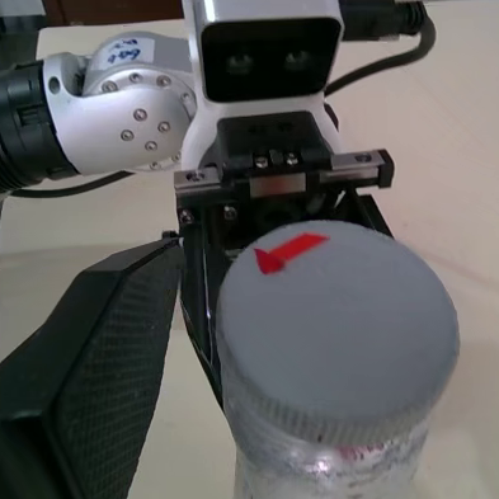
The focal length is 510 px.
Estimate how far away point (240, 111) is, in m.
0.17
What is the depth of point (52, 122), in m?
0.22
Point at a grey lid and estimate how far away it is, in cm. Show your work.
Position in the image: (339, 344)
Edge pixels: (217, 332), (457, 332)
Size in the image = 457 − 217 = 240 px
True size ≈ 4.4 cm
Depth = focal length × true size ÷ size in the image = 510 × 4.4 ÷ 240 = 9.3 cm
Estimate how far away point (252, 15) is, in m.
0.14
